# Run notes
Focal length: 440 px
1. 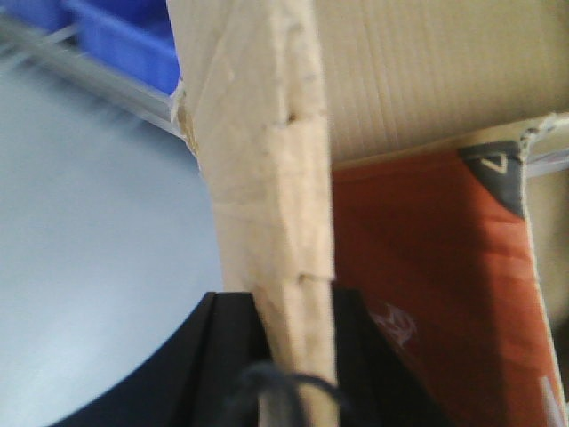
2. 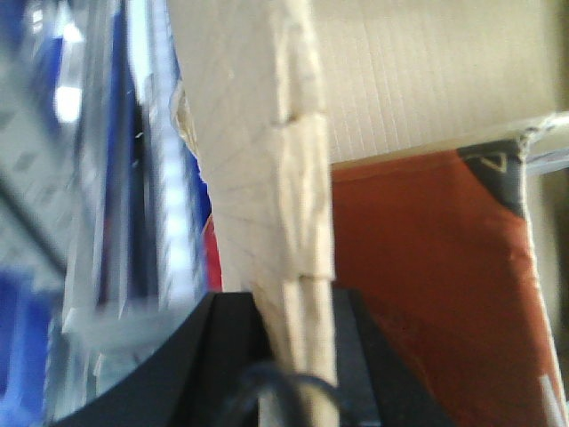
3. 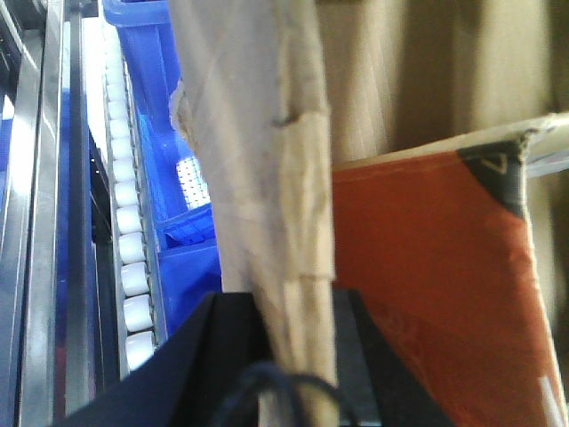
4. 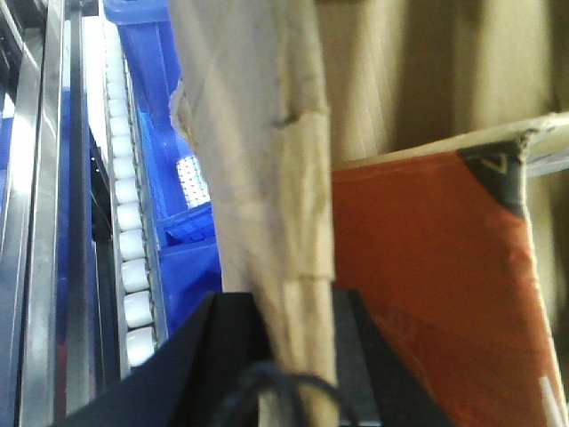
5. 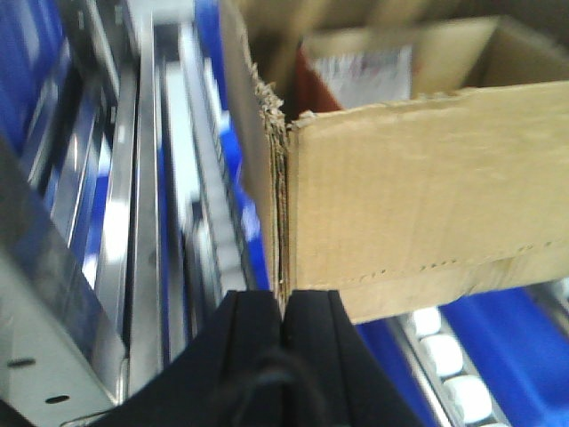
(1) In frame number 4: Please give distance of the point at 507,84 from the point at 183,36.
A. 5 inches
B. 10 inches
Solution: B
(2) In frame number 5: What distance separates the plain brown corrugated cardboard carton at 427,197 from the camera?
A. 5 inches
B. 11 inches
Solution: B
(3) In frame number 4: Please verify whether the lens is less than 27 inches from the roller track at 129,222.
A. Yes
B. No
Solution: A
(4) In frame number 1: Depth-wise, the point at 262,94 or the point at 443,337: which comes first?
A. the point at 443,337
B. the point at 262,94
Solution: B
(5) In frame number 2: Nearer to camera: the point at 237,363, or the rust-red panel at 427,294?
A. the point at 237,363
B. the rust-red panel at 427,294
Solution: A
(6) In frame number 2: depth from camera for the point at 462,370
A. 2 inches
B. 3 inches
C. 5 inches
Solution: C
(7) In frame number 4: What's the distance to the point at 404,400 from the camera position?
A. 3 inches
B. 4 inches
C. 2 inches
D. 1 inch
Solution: A
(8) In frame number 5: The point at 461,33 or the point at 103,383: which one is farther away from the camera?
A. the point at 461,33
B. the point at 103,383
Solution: A
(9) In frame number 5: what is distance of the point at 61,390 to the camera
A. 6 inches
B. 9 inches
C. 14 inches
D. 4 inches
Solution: B
